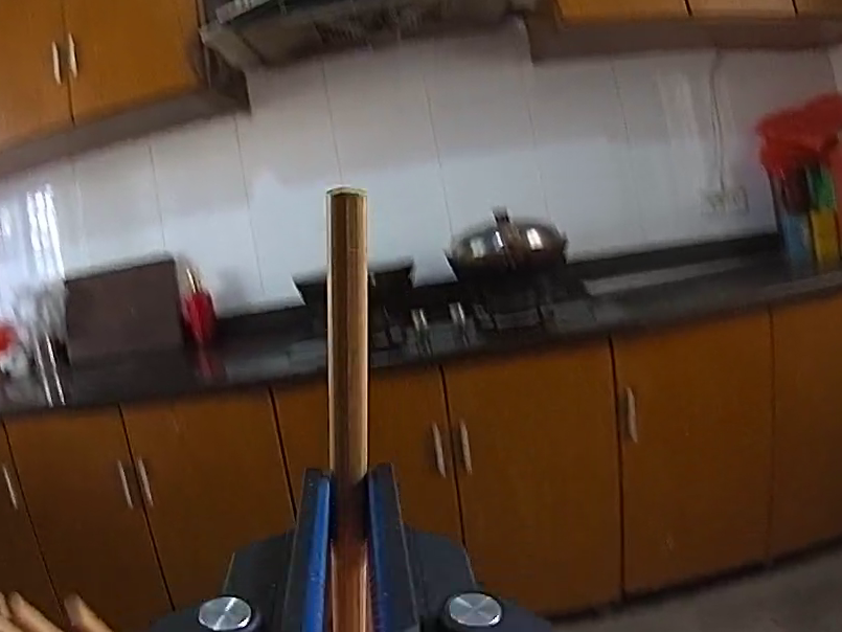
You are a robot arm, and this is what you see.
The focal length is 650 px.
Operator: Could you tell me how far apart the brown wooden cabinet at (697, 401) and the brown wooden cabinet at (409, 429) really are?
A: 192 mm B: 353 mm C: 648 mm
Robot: C: 648 mm
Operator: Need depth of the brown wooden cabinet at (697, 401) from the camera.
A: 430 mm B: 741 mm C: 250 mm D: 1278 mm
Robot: D: 1278 mm
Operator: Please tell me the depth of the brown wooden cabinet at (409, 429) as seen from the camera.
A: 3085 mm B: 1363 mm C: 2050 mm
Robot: B: 1363 mm
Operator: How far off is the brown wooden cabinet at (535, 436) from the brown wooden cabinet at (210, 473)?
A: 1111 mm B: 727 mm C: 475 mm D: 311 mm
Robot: B: 727 mm
